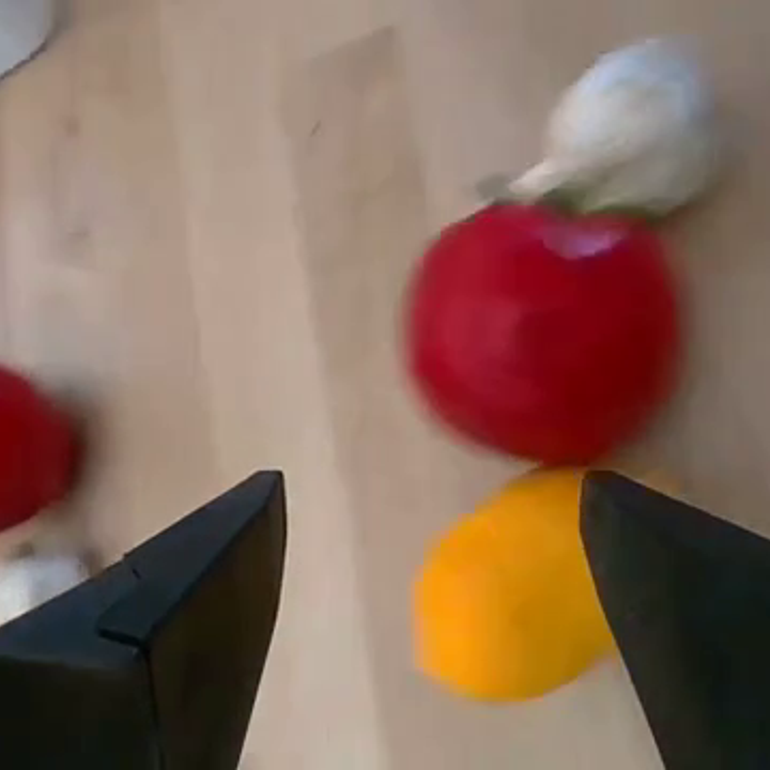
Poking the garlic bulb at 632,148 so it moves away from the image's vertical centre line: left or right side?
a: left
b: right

a

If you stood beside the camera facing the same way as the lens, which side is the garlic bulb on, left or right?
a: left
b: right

b

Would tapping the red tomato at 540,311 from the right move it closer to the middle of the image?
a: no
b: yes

b

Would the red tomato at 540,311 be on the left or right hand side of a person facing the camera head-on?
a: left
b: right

a

